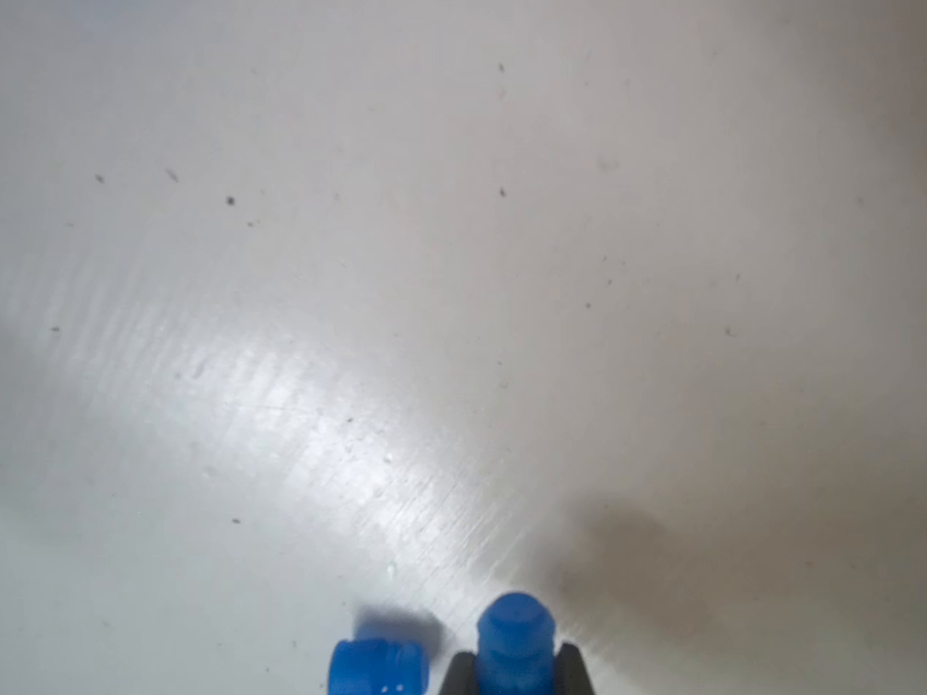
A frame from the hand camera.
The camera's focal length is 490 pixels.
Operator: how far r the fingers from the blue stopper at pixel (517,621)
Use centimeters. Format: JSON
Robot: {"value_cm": 1.8}
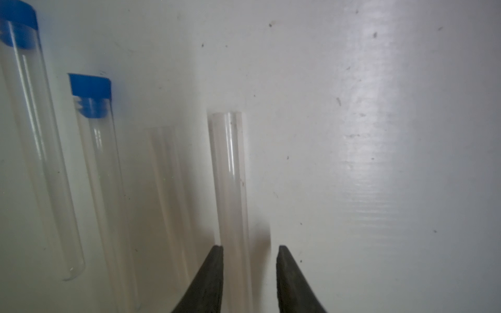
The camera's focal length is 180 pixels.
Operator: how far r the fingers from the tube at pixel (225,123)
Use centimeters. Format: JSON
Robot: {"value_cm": 6.9}
